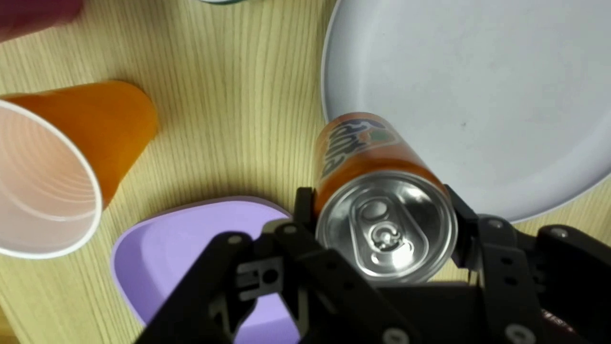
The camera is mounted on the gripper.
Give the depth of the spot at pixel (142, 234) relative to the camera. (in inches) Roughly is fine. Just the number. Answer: 13
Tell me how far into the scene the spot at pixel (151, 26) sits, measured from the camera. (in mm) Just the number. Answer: 255
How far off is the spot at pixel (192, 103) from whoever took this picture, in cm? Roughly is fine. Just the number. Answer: 28
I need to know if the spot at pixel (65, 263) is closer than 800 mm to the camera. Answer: yes
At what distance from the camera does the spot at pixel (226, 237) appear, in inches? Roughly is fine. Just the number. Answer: 5
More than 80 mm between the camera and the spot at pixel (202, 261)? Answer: yes
